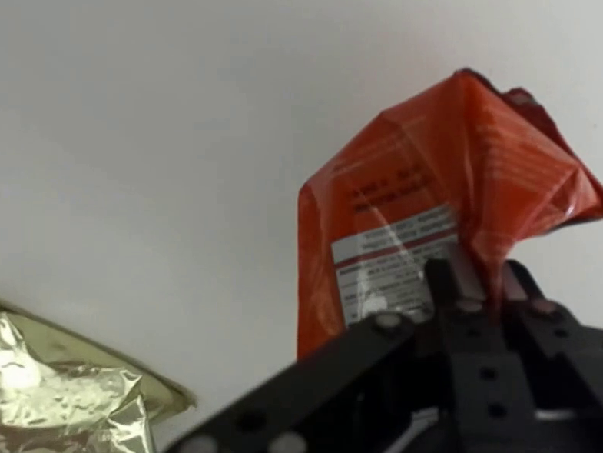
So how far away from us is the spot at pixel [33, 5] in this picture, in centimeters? ~23.2 centimeters.
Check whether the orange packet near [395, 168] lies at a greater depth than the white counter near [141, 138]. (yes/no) No.
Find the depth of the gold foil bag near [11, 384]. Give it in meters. ~0.358 meters.
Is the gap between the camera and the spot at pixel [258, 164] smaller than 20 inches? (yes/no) Yes.
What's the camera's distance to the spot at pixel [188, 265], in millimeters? ~328 millimeters.
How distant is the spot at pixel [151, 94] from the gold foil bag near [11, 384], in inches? ~8.4 inches.
